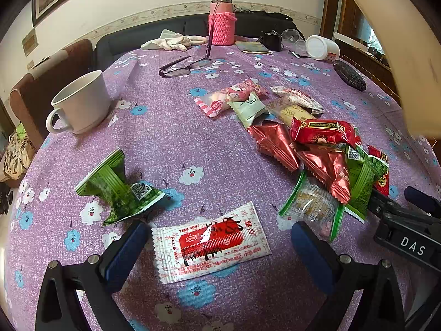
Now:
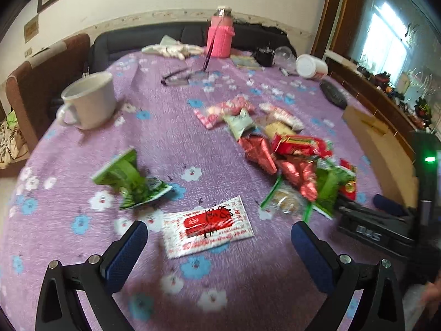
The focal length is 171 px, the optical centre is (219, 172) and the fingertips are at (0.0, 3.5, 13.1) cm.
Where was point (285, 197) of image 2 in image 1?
[310, 200]
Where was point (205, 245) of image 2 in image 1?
[207, 269]
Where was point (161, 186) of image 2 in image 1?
[152, 194]
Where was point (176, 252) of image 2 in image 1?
[171, 277]
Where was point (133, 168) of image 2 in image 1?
[115, 174]
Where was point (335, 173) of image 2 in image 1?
[368, 165]
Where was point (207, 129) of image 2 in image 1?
[210, 119]
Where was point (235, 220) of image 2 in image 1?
[246, 235]
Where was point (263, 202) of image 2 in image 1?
[283, 208]
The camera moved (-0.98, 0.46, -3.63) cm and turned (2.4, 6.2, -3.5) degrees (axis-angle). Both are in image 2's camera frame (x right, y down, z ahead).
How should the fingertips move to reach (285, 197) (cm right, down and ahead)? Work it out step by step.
Same point in image 1: (310, 200)
Lens distortion: too large to triangulate
Depth ≈ 14.5 cm
Right of the camera ≈ 5.9 cm
Down from the camera ≈ 2.2 cm
From the fingertips = (right, down, depth) − fingertips = (5.9, 2.2, 14.5) − (0.0, 3.5, 13.1) = (5.9, -1.3, 1.4) cm
If I closed now, would that point be between the fingertips? no
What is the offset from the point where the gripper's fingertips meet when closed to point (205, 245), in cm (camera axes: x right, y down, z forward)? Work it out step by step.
Same point in image 1: (207, 269)
Lens distortion: too large to triangulate
Depth ≈ 12.4 cm
Right of the camera ≈ -1.1 cm
Down from the camera ≈ 5.7 cm
From the fingertips = (right, down, depth) − fingertips = (-1.1, 5.7, 12.4) − (0.0, 3.5, 13.1) = (-1.1, 2.2, -0.7) cm
If I closed now, would that point be between the fingertips? no
